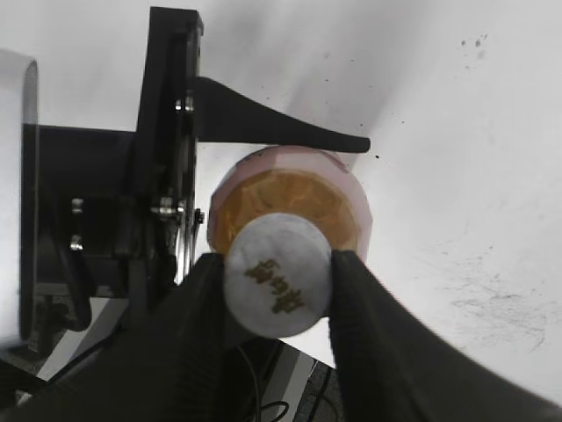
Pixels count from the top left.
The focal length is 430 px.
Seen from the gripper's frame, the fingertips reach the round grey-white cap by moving 0.000 meters to the left, 0.011 meters up and 0.012 meters back.
